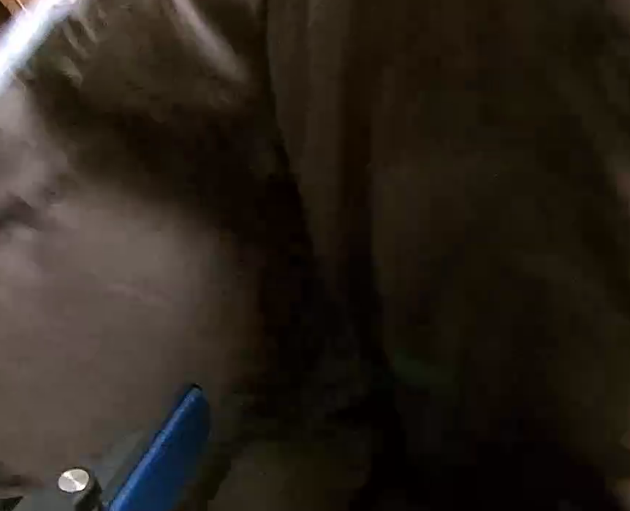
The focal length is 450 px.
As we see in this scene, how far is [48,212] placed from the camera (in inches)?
8.59

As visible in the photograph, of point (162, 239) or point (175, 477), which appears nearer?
point (175, 477)

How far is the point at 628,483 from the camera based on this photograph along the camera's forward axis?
6.1 centimetres

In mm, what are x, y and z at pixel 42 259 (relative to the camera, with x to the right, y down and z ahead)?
(-142, 1, 204)

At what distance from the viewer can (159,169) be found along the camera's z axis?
0.216 metres

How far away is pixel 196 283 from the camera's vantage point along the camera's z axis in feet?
0.610

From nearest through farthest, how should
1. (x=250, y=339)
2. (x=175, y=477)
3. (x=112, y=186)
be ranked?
(x=175, y=477) → (x=250, y=339) → (x=112, y=186)

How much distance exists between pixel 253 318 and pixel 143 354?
51mm

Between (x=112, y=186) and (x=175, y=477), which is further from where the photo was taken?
(x=112, y=186)

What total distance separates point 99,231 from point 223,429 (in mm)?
115

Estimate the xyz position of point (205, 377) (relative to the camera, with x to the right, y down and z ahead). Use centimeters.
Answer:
(-4.4, 4.7, 17.0)

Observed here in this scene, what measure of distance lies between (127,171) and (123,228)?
0.114 feet

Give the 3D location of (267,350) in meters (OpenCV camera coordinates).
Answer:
(-0.019, 0.036, 0.172)

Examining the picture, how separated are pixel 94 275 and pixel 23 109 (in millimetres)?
167

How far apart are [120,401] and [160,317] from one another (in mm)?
40

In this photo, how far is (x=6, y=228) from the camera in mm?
218

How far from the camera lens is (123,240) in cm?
20.2

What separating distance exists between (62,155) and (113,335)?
12.6 cm

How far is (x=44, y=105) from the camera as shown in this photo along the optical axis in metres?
0.259

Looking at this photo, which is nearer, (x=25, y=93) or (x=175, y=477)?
(x=175, y=477)

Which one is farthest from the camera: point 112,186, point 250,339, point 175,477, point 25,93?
point 25,93

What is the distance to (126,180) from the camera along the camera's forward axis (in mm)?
219

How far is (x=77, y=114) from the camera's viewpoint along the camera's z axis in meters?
0.247
